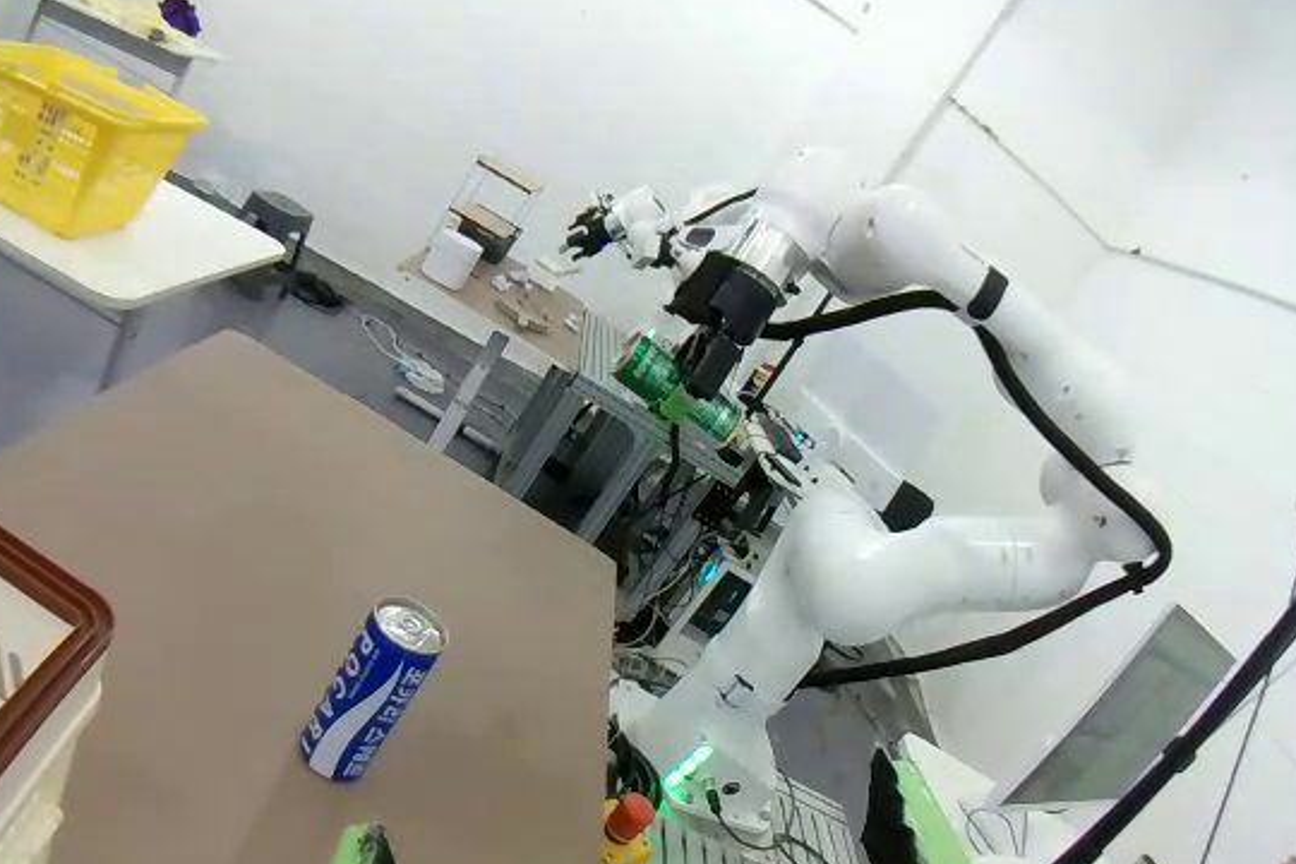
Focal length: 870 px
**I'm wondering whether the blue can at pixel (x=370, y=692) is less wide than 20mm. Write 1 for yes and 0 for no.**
0

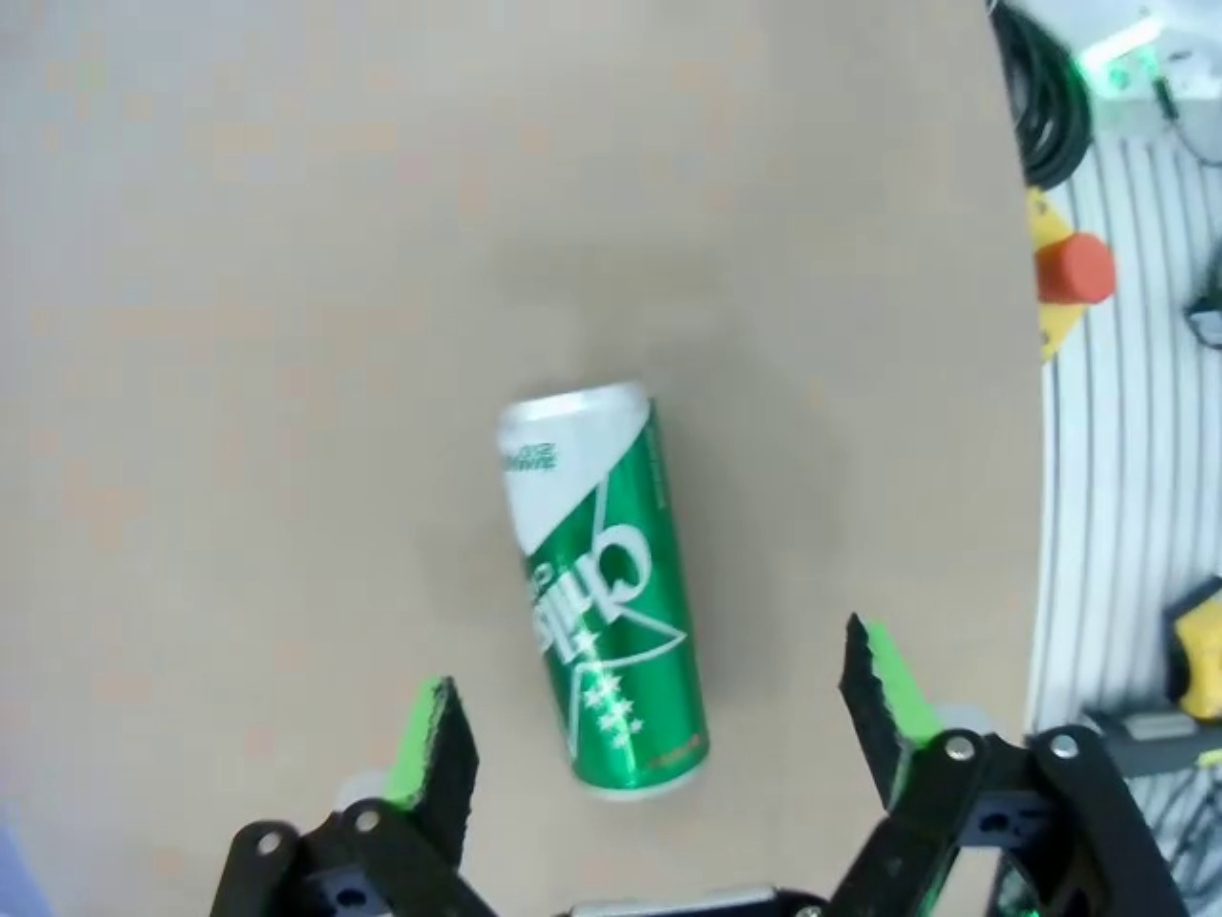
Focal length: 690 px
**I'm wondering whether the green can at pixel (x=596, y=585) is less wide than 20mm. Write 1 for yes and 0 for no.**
0

